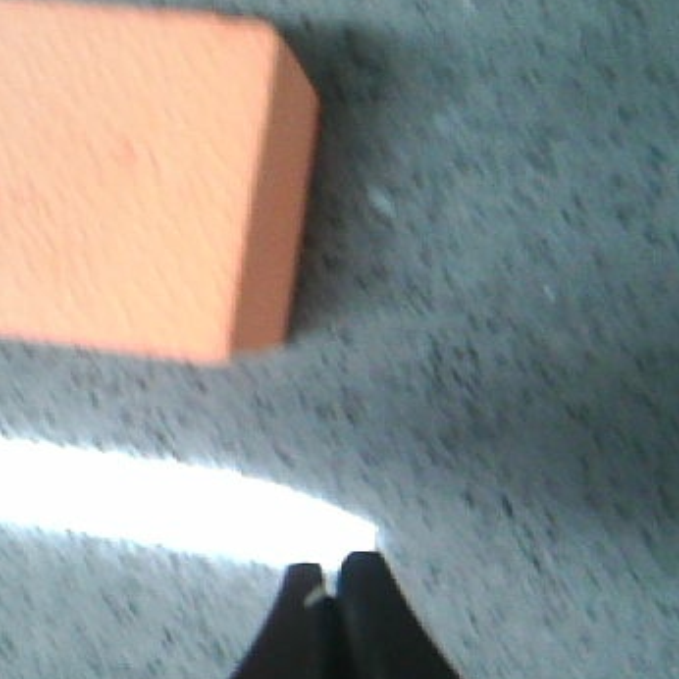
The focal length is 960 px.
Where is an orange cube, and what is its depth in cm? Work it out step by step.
Pixel: (116, 159)
Endpoints: (96, 347), (135, 8)
Size in the image = sqrt((135 - 96)^2 + (347 - 8)^2) = 341 px
Physical size: about 5.9 cm
Distance = focal length * physical size / size in the image = 960 * 5.9 / 341 = 16.6 cm
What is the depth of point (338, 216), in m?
0.226
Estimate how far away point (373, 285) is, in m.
0.226
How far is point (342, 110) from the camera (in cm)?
22.5
